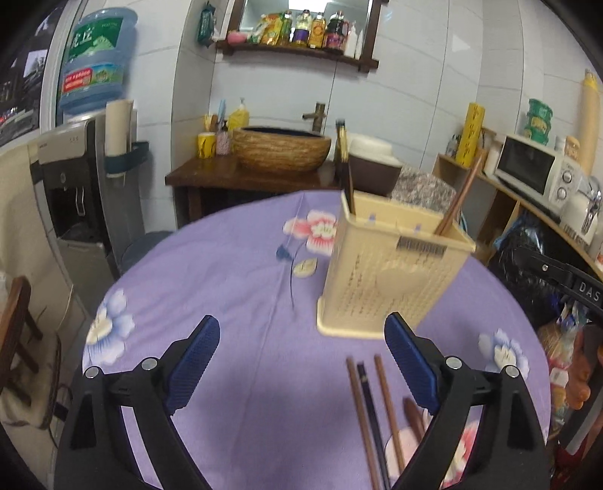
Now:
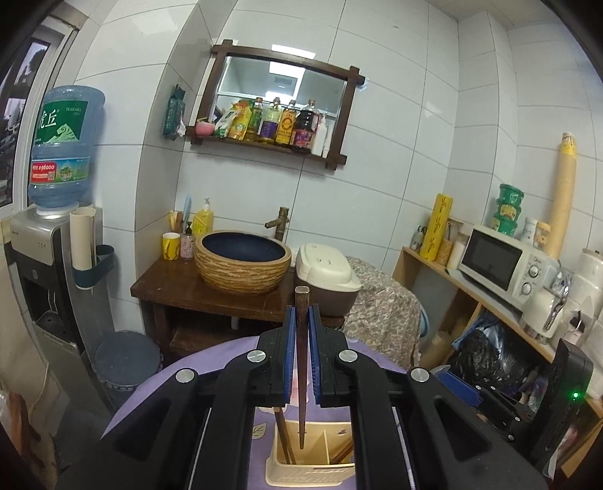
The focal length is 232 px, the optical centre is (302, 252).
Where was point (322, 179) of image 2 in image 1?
[356, 80]
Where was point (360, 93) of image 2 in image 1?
[386, 10]
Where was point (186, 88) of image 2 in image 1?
[215, 6]
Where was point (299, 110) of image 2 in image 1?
[328, 19]
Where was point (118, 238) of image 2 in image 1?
[152, 134]
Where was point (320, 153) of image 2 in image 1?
[353, 55]
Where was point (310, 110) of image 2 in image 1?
[339, 18]
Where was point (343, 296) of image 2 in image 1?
[386, 170]
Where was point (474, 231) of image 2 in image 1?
[507, 138]
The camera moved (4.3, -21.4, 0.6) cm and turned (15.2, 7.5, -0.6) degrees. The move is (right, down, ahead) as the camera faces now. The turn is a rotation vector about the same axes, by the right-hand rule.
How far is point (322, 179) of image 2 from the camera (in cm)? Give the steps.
In image 1: (356, 80)
Lens distortion: too large to triangulate
Estimated depth ≈ 108.8 cm
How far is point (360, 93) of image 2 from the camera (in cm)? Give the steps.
In image 1: (386, 10)
Lens distortion: too large to triangulate
Estimated depth ≈ 95.3 cm
